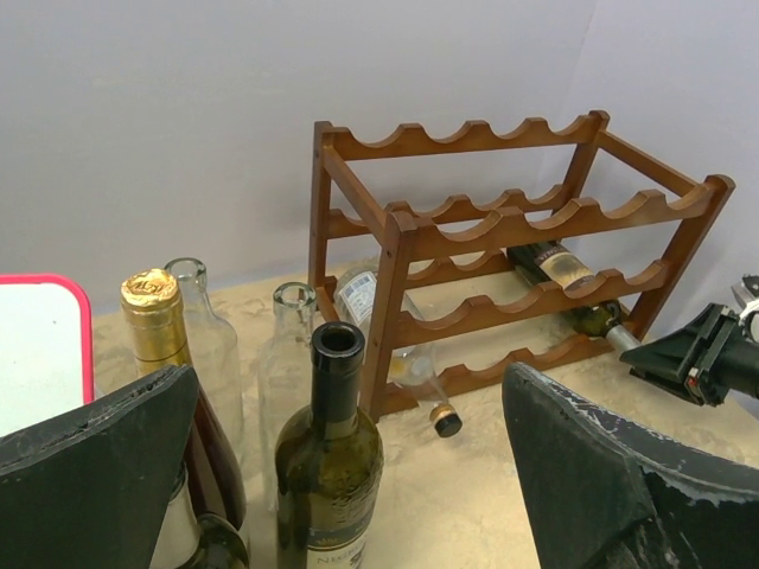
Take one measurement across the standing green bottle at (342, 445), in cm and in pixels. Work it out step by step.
Real span ≈ 7.0 cm
Endpoints: (276, 445), (382, 445)
Apparent span = 382 - 276 = 106 px
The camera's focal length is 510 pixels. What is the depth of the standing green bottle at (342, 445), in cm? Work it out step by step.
Depth = focal length × real span / apparent span = 510 × 7.0 / 106 = 33.7 cm
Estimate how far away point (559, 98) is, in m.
0.851
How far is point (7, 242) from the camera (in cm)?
57.4
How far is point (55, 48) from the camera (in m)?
0.489
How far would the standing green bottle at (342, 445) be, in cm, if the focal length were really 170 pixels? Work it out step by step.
Depth = focal length × real span / apparent span = 170 × 7.0 / 106 = 11.2 cm
